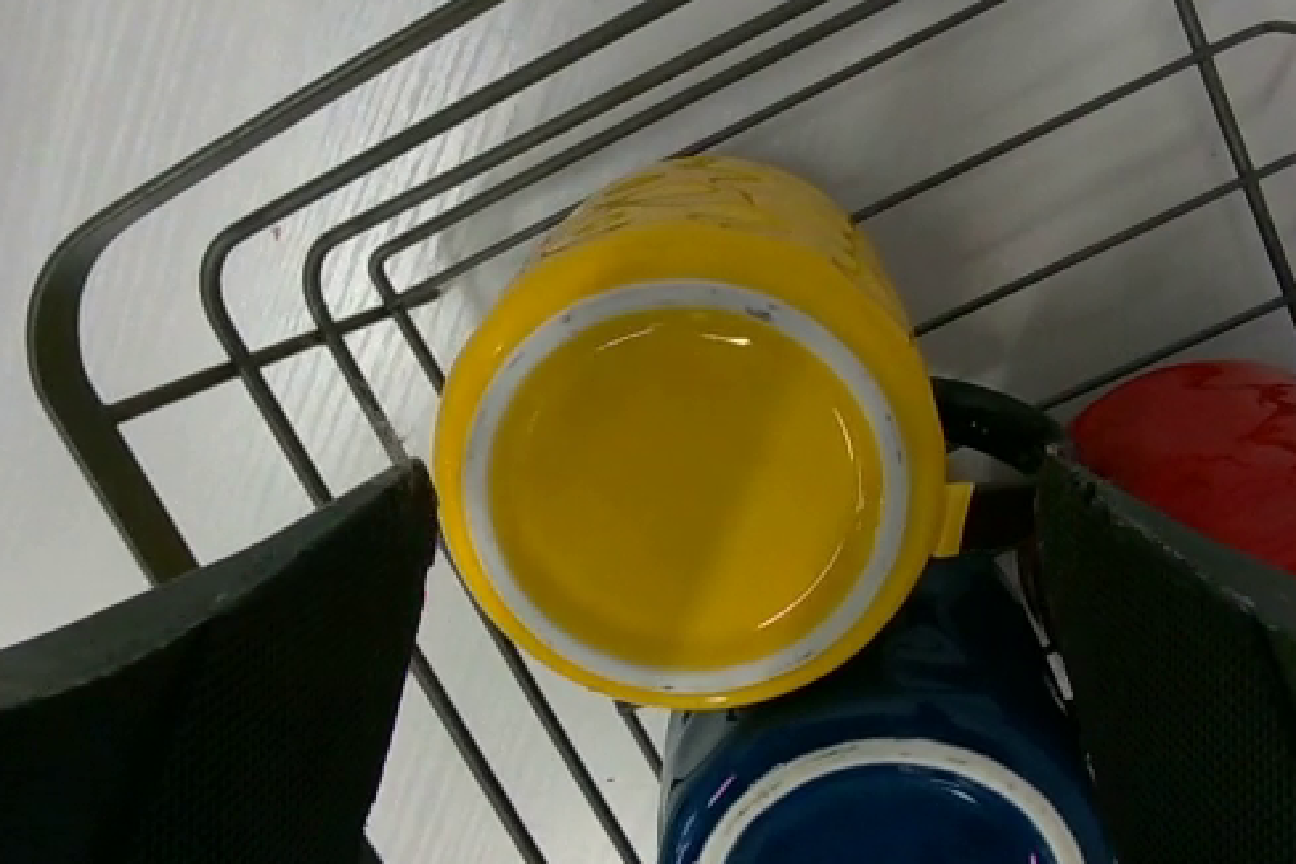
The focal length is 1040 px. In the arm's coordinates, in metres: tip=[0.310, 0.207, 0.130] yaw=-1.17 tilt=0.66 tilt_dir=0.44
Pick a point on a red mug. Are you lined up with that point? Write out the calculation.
Red mug: pixel (1252, 454)
Where the gripper would land if it went straight down: (731, 462)
Error right in the image ≈ 0.095 m
Error up in the image ≈ -0.010 m
Image right, in the arm's axes = (cos(yaw), sin(yaw)) = (cos(-1.17), sin(-1.17)) = (0.390, -0.921)
Image up, in the arm's axes = (-sin(yaw), cos(yaw)) = (0.921, 0.390)
Move = error right * image right + error up * image up = 0.095 * (0.390, -0.921) + (-0.010) * (0.921, 0.390) = (0.028, -0.091) m
New position = tip + move = (0.310, 0.207) + (0.028, -0.091) = (0.338, 0.116) m
Length of the move = sqrt(0.028^2 + (-0.091)^2) = 0.095 m
Lined up (within 0.02 m)? 0.095 >= 0.02, so no
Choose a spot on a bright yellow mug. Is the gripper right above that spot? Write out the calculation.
Bright yellow mug: pixel (690, 457)
Where the gripper would land if it went straight down: (731, 462)
Error right in the image ≈ -0.007 m
Error up in the image ≈ 0.001 m
Image right, in the arm's axes = (cos(yaw), sin(yaw)) = (cos(-1.17), sin(-1.17)) = (0.390, -0.921)
Image up, in the arm's axes = (-sin(yaw), cos(yaw)) = (0.921, 0.390)
Move = error right * image right + error up * image up = -0.007 * (0.390, -0.921) + 0.001 * (0.921, 0.390) = (-0.002, 0.007) m
New position = tip + move = (0.310, 0.207) + (-0.002, 0.007) = (0.308, 0.214) m
Length of the move = sqrt((-0.002)^2 + 0.007^2) = 0.007 m
Lined up (within 0.02 m)? 0.007 < 0.02, so yes
